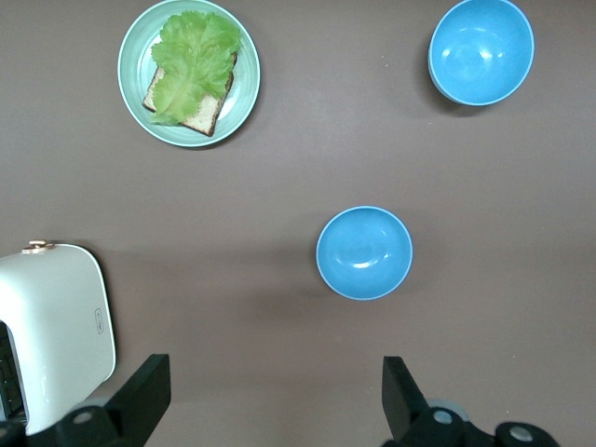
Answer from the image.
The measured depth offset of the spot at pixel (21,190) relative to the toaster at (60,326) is 10 centimeters.
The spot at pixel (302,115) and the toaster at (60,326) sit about 43 centimeters from each other.
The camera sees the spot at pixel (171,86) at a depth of 49 centimeters.
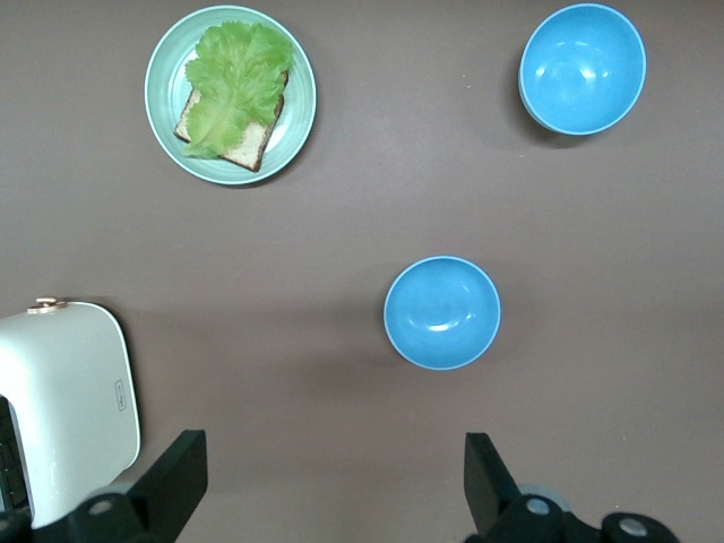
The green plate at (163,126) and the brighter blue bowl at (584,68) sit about 50 centimeters from each other.
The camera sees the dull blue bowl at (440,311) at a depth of 54 centimeters.
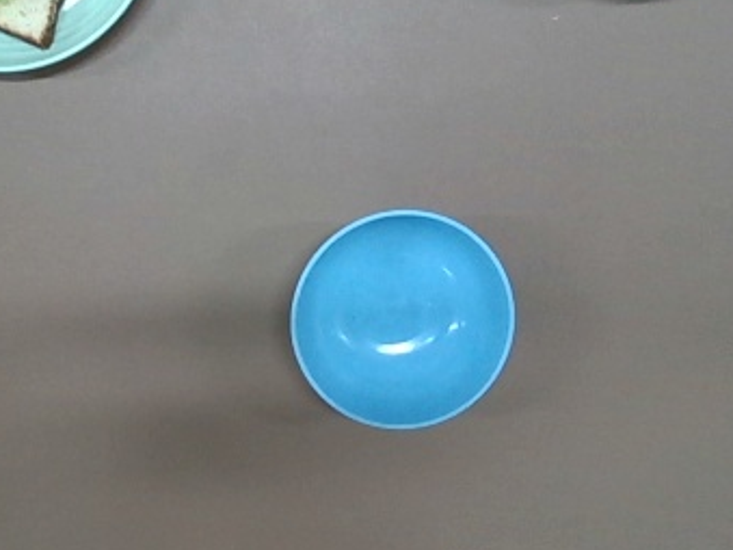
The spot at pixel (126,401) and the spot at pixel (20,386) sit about 7 centimeters from each other.
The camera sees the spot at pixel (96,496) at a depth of 56 centimeters.
